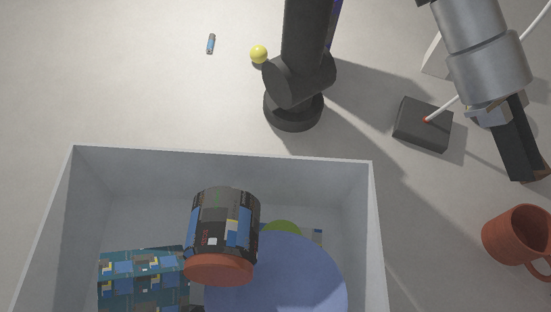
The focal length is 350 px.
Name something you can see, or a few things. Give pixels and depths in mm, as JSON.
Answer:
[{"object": "ball", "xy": [258, 53], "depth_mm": 749}, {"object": "jar", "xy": [222, 237], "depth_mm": 381}, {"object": "mug", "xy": [530, 232], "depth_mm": 610}, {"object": "battery", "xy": [210, 43], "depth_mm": 782}]

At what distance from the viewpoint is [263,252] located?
1.645 ft

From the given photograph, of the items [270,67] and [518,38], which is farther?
[270,67]

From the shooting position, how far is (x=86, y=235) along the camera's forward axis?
0.514m

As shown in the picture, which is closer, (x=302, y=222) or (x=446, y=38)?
(x=446, y=38)

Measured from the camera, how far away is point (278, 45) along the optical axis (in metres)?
0.814

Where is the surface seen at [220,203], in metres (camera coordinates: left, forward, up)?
(0.063, 0.404, -0.054)

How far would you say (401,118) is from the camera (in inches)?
27.66

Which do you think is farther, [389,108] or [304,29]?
[389,108]

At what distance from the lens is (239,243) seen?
0.384m

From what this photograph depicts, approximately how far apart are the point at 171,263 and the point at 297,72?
0.351 meters

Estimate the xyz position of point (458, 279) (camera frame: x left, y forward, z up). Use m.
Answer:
(-0.298, 0.581, -0.202)

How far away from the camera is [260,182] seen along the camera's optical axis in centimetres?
54.2

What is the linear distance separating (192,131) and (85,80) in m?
0.257

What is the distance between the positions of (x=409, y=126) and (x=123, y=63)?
1.984 ft

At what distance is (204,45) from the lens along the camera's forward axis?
2.614 feet

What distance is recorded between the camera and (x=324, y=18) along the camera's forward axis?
503mm

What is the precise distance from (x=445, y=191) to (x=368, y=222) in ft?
0.894
